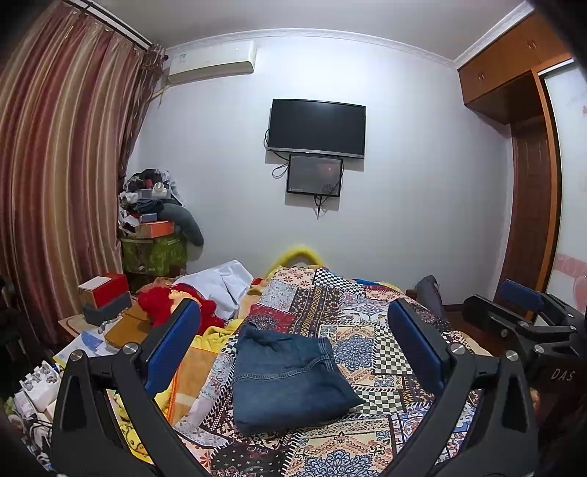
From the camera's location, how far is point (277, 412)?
11.93 inches

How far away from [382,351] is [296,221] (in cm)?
133.8

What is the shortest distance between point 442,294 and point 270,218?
1749mm

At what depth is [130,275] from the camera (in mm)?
1471

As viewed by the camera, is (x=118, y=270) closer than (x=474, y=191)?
Yes

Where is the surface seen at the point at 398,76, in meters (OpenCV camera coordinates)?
(0.921, -1.414, 1.467)

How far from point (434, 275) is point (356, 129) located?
1.44 metres

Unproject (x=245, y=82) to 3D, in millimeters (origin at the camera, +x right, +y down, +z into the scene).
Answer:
(-419, -1326, 1584)

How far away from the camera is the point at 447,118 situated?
4.893 ft

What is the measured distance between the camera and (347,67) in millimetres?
1495

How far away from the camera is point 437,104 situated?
147.8cm

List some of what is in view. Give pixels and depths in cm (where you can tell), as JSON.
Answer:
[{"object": "patchwork bedspread", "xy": [371, 353], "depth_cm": 51.6}, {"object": "wardrobe", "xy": [531, 147]}]

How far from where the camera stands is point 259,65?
5.067 ft

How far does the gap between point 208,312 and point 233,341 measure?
0.788 ft

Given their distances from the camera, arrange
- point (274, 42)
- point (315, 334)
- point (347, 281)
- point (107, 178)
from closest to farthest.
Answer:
point (315, 334) → point (347, 281) → point (107, 178) → point (274, 42)

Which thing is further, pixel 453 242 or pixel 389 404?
pixel 453 242

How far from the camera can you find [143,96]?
4.839ft

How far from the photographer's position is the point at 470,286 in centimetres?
173.5
